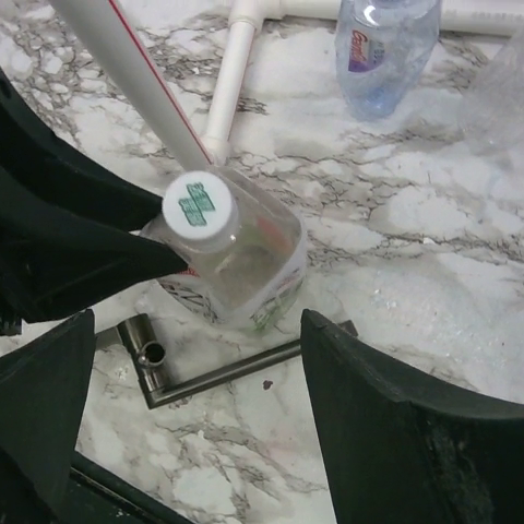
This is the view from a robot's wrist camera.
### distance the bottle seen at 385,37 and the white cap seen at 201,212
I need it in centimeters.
about 18.1cm

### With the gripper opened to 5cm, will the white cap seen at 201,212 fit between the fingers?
yes

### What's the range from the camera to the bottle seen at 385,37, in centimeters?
about 25.8cm

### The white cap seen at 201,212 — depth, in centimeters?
about 17.4cm

